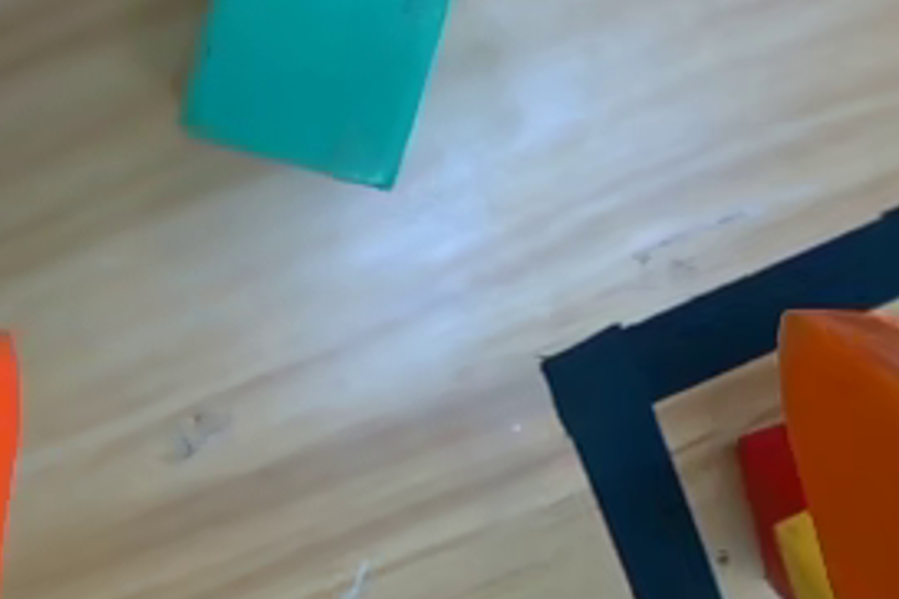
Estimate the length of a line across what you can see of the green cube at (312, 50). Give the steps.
True span ≈ 4.1 cm
Endpoints: (202, 15), (425, 86)
Apparent span = √((425 - 202)² + (86 - 15)²) = 234 px
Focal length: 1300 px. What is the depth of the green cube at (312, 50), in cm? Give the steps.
Depth = focal length · true span / apparent span = 1300 · 4.1 / 234 = 22.8 cm
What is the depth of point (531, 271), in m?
0.283
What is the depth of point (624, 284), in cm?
28.5
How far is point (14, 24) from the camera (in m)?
0.259
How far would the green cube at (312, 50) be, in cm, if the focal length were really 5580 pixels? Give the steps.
Depth = focal length · true span / apparent span = 5580 · 4.1 / 234 = 97.8 cm
